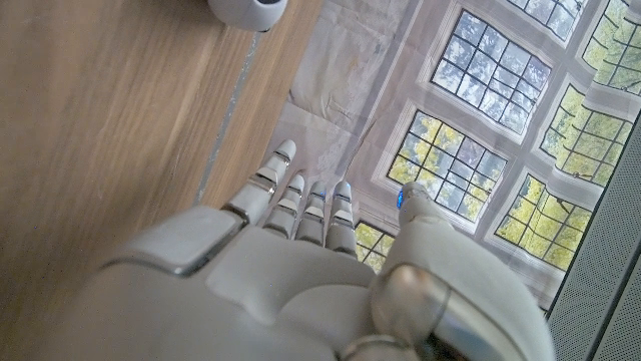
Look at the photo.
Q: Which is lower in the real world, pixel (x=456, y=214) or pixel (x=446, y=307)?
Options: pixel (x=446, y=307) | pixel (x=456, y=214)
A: pixel (x=446, y=307)
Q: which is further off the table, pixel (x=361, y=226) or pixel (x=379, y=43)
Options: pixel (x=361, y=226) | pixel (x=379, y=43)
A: pixel (x=361, y=226)
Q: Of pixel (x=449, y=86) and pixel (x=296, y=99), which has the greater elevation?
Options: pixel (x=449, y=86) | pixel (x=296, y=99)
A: pixel (x=449, y=86)
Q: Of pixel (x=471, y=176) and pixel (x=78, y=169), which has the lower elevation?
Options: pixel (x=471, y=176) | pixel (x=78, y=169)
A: pixel (x=78, y=169)
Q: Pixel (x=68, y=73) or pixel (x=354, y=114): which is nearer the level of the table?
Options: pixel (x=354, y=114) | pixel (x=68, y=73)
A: pixel (x=68, y=73)
